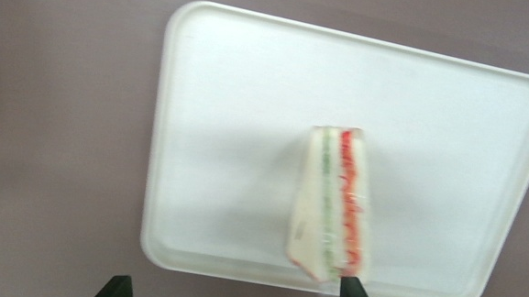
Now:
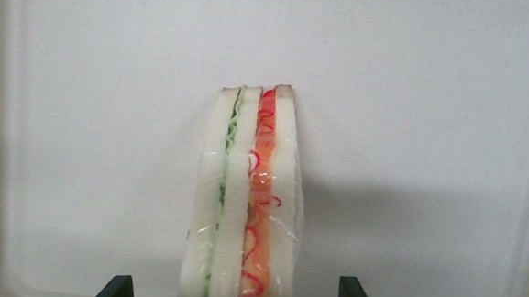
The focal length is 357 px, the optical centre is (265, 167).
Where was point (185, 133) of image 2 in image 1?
[285, 152]
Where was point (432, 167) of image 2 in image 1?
[440, 184]
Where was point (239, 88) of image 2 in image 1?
[327, 127]
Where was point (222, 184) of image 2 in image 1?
[325, 197]
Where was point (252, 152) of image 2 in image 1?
[341, 177]
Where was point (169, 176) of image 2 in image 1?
[270, 179]
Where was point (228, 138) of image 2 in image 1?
[324, 165]
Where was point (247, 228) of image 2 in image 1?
[345, 224]
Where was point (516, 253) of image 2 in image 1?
[484, 239]
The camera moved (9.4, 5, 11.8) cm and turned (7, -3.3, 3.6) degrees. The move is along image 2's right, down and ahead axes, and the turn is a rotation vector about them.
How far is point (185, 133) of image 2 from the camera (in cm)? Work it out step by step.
In image 1: (285, 152)
Lens distortion: small
With the camera's turn undone = (285, 152) rotated by (-7, 3.3, -3.6) degrees = (306, 194)
Parallax in x = 306 - 185 = 121 px
Pixels from centre = 306 - 265 = 41 px
Depth = (focal length * move right - pixels from centre * move ahead) / parallax = (357 * 9.4 - 41 * 11.8) / 121 = (3355.8 - 483.8) / 121 = 2872 / 121 = 23.7 cm
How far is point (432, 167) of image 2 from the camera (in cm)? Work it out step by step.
In image 1: (440, 184)
Lens distortion: small
With the camera's turn undone = (440, 184) rotated by (-7, 3.3, -3.6) degrees = (471, 217)
Parallax in y = 217 - 167 = 50 px
Pixels from centre = 217 - 167 = 50 px
Depth = (focal length * move down - pixels from centre * move ahead) / parallax = (357 * 5 - 50 * 11.8) / 50 = (1785 - 590) / 50 = 1195 / 50 = 23.9 cm
